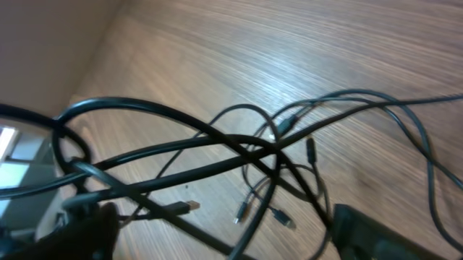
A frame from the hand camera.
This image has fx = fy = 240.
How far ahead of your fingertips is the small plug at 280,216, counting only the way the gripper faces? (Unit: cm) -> 13.2 centimeters
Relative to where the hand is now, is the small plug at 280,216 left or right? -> Right
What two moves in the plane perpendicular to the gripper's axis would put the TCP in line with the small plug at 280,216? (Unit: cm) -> Right: 5.8 centimeters, then down: 13.1 centimeters
